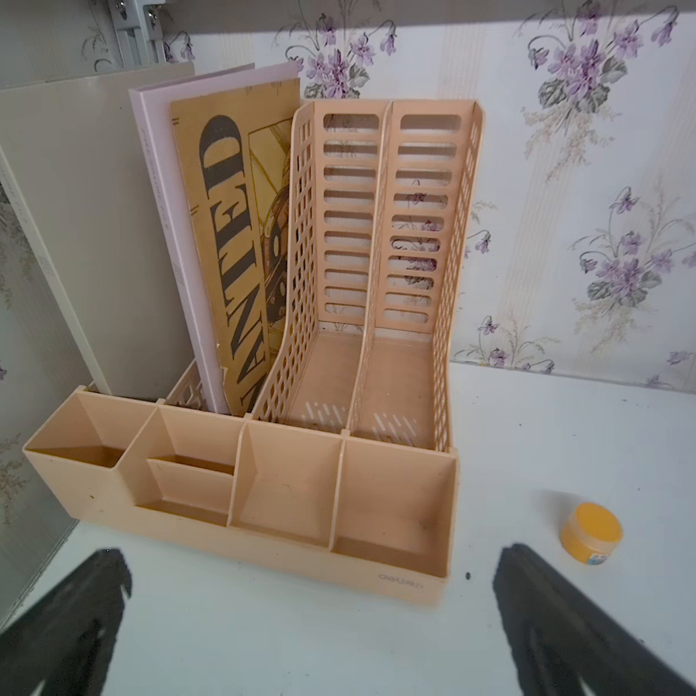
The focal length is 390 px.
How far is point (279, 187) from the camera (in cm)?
34.8
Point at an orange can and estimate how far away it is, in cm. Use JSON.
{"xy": [588, 535], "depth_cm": 29.8}
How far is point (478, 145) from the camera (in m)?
0.325
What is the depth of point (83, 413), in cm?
34.4
